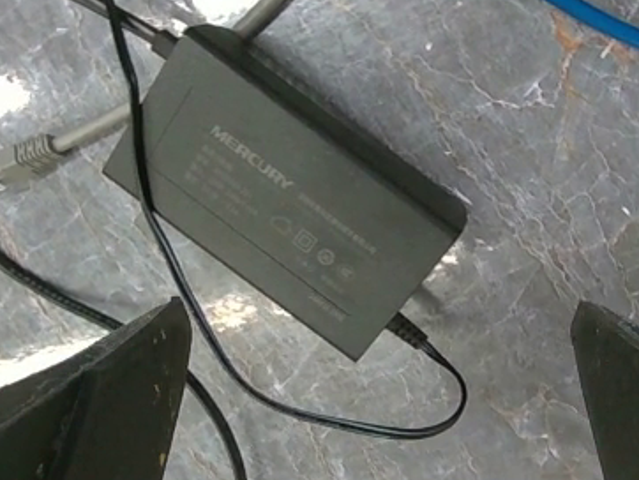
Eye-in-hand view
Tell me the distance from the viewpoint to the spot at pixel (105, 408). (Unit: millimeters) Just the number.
110
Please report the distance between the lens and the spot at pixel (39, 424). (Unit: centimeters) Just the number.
9.1
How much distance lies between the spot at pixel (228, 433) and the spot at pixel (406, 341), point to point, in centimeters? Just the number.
9.0
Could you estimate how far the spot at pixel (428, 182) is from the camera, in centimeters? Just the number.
23.7
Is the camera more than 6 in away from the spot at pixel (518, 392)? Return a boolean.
true
